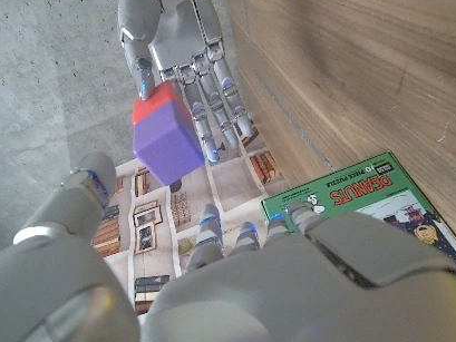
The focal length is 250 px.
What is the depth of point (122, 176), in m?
1.045
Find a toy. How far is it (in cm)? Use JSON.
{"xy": [166, 137], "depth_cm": 18.6}
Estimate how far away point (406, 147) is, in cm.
25.3
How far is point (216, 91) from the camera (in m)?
0.317
